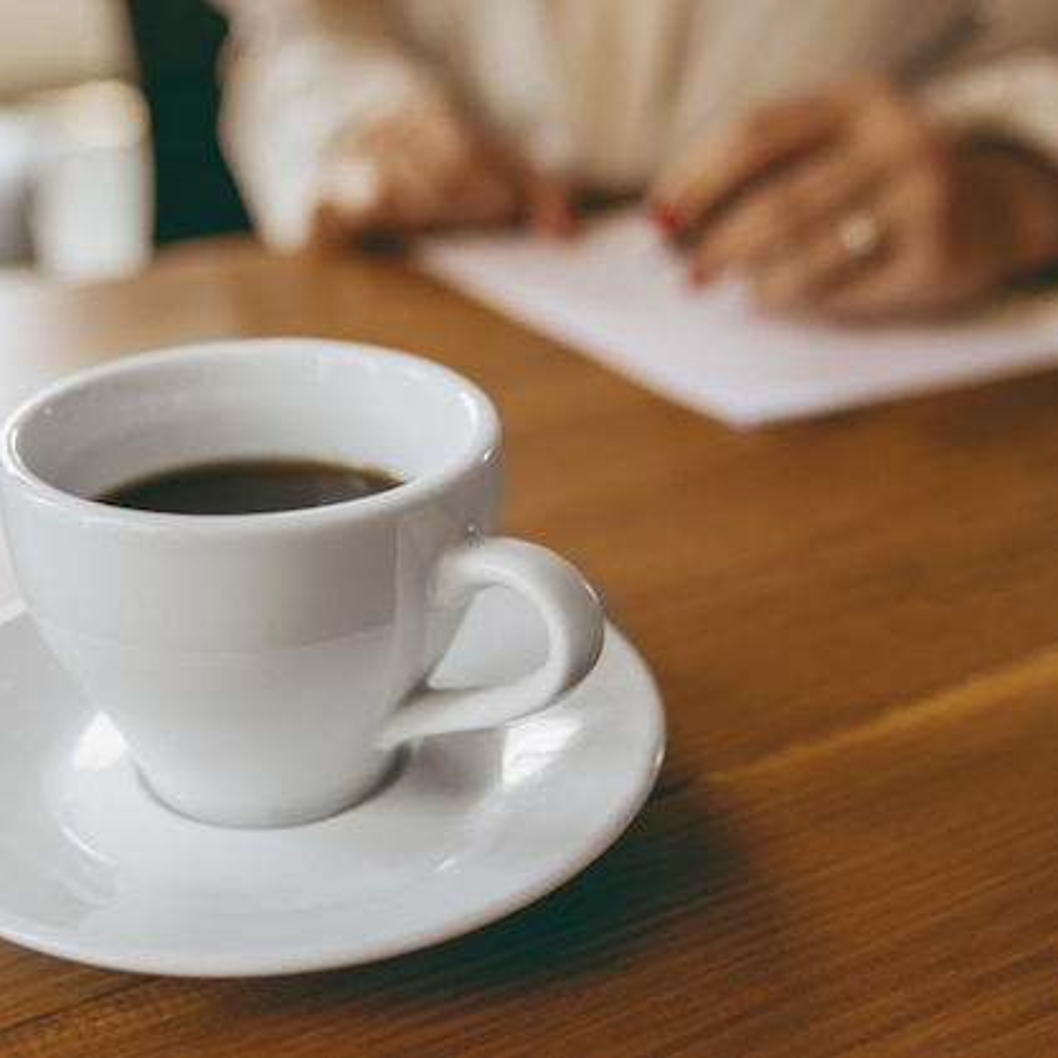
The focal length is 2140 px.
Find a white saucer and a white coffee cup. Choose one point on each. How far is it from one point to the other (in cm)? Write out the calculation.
White saucer: at (247, 894), depth ~ 39.4 cm
White coffee cup: at (275, 592), depth ~ 38.5 cm
Offset across the image ~ 5.6 cm
Depth offset = 39.4 - 38.5 = 0.9 cm
Distance = sqrt(offset across the image**2 + depth offset**2) = sqrt(5.6**2 + 0.9**2) = 5.7 cm
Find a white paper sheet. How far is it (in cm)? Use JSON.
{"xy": [731, 333], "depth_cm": 72.3}
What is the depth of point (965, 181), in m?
0.75
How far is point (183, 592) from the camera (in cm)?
38.5
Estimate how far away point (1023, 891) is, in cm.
40.4
